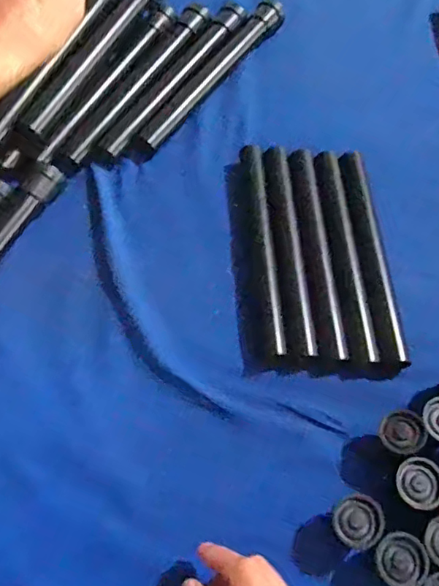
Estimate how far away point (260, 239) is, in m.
0.483
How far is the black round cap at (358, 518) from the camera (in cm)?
38.6
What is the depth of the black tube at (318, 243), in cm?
49.4
